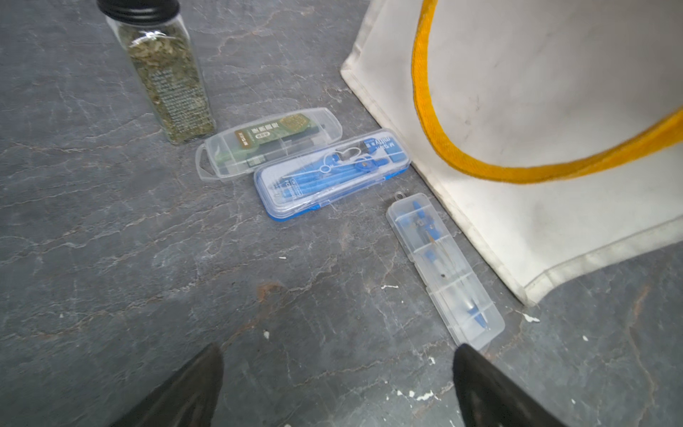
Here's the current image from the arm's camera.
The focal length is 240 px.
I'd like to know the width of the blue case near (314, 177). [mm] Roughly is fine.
50 mm

